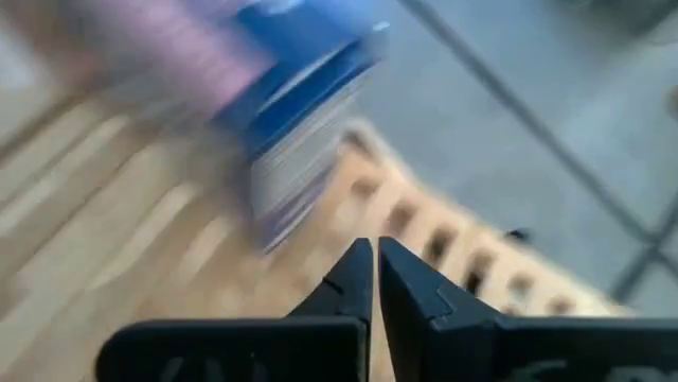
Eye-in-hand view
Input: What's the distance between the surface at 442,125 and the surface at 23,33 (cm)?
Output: 150.6 cm
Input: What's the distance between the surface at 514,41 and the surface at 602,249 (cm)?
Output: 115.4 cm
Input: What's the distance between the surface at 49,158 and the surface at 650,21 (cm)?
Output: 315.8 cm
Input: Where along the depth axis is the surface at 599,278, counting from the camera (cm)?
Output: 145.1 cm
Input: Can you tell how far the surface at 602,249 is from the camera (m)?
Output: 1.509 m
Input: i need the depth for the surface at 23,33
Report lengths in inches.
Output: 7.0 in
